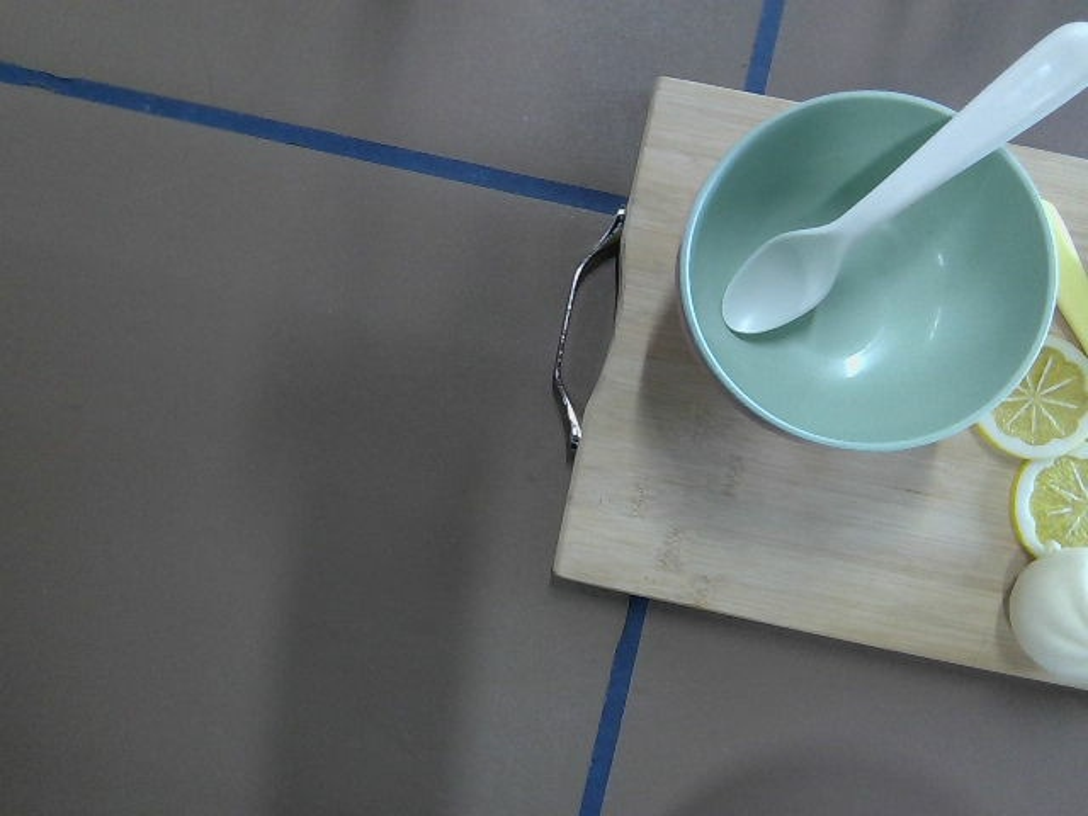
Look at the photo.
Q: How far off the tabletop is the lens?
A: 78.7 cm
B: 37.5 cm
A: B
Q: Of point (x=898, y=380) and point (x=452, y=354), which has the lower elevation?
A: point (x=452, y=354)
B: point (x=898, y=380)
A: A
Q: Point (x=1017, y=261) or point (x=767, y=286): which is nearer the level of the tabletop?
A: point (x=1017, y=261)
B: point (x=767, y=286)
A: B
